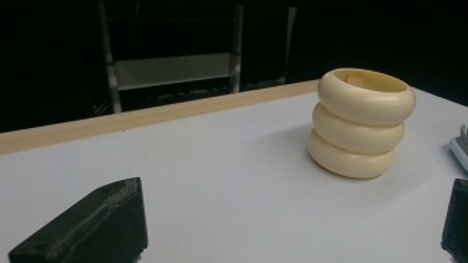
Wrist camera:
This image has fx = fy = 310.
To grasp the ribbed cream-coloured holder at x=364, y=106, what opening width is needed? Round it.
4 in
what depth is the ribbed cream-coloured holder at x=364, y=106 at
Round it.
11 in
